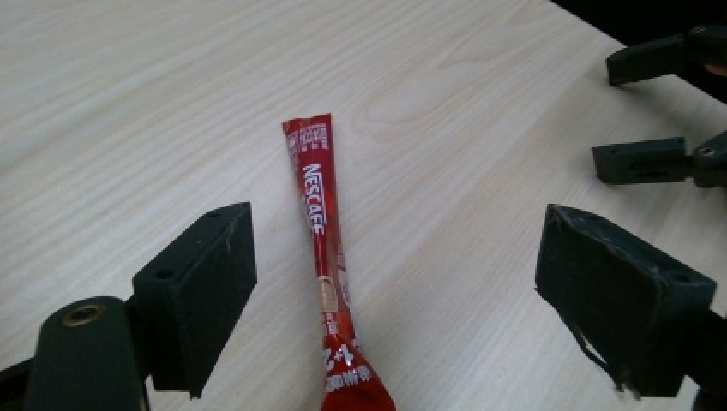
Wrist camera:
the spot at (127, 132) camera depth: 18.8 cm.
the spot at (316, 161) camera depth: 17.8 cm.
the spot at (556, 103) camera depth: 24.6 cm.
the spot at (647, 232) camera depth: 20.4 cm.
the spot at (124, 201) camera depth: 17.0 cm.
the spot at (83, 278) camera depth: 15.1 cm.
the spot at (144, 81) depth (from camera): 20.6 cm.
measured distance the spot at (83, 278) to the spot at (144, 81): 11.4 cm.
